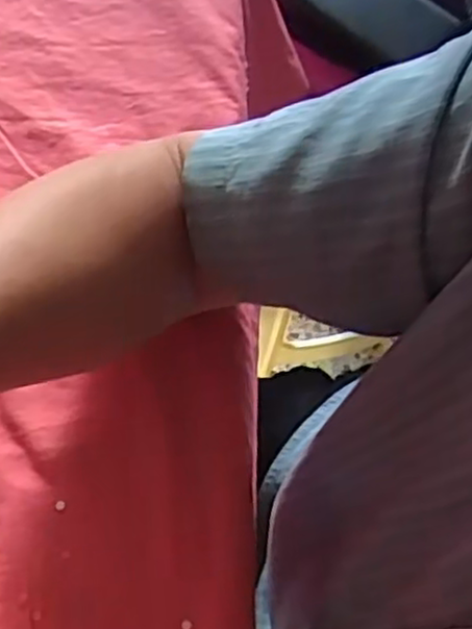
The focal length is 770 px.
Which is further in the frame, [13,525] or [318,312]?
[13,525]

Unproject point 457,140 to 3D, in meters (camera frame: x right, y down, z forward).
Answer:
(0.084, -0.066, 0.306)

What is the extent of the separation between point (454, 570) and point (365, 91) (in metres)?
0.208

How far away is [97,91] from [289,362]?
0.338 meters

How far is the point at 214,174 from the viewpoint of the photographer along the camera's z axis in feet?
1.202

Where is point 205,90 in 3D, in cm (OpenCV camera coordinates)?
(-2.1, -14.9, 52.1)

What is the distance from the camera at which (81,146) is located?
497 millimetres

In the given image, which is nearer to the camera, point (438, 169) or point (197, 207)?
point (438, 169)

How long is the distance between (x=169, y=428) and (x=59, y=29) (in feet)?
0.947

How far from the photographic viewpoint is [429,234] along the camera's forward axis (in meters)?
0.318

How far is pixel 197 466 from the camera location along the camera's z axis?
1.433 ft

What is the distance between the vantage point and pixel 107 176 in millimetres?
365

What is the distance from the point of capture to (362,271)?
0.342 metres

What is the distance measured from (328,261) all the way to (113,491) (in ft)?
0.596

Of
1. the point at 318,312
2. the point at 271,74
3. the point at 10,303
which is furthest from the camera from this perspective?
the point at 271,74

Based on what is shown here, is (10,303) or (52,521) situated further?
(52,521)

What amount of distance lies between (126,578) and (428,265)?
22.9 cm

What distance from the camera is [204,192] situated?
14.48 inches

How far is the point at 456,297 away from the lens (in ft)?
1.052

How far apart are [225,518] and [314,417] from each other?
205 millimetres

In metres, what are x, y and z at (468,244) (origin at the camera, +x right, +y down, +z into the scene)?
(0.091, -0.027, 0.315)

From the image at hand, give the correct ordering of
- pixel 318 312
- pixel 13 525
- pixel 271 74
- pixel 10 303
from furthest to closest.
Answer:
pixel 271 74, pixel 13 525, pixel 318 312, pixel 10 303

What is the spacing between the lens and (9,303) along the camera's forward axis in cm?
30.6
